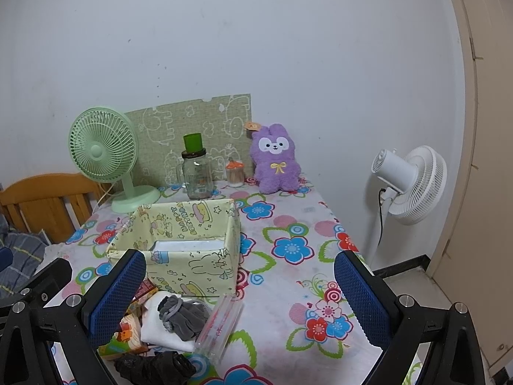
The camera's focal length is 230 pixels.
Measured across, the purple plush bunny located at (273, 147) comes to 12.0 centimetres.
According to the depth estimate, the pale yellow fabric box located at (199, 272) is 29.9 centimetres from the camera.
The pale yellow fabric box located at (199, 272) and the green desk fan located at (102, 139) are 42.8 centimetres apart.
